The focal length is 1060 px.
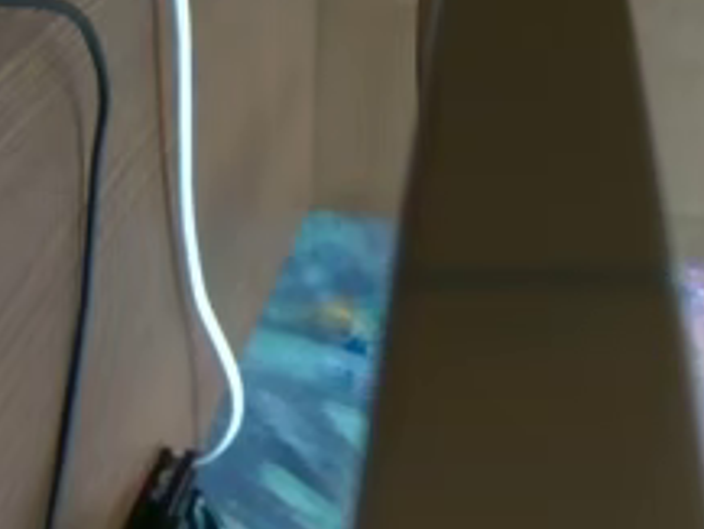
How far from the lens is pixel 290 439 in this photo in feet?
3.978

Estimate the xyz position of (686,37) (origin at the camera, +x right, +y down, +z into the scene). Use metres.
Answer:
(0.291, -0.199, 0.881)

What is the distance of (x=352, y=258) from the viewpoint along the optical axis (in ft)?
3.496

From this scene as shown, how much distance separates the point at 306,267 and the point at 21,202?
25.80 inches

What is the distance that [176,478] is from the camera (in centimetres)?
64.8

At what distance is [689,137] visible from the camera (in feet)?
3.062

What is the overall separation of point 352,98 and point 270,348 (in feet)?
1.002

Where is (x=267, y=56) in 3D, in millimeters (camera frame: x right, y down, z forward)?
(-57, -148, 771)

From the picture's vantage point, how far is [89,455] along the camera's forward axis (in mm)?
536

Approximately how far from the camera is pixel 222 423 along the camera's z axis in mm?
734

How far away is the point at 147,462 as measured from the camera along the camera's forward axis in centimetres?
62.8

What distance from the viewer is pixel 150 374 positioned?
612mm

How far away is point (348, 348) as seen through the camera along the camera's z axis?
1.130 metres

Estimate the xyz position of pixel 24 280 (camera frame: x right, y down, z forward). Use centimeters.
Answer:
(-12.4, 0.6, 44.2)
